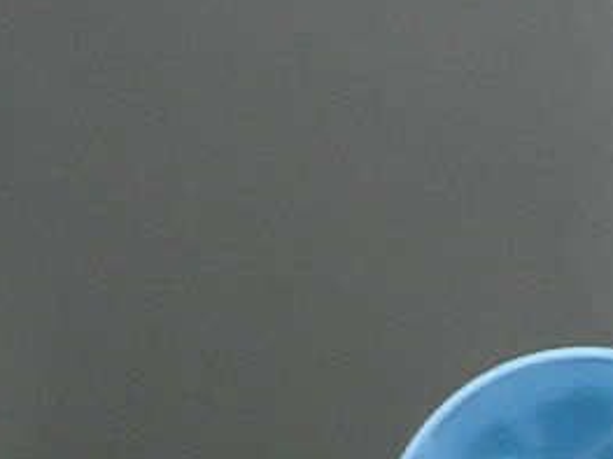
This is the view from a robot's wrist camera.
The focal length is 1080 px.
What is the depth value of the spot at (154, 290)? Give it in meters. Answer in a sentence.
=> Its depth is about 0.291 m.
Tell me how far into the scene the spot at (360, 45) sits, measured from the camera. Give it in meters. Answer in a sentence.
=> It's about 0.286 m away.
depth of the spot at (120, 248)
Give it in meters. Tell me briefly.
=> Close to 0.293 m.
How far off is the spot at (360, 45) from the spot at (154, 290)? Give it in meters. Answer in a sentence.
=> They're about 0.084 m apart.
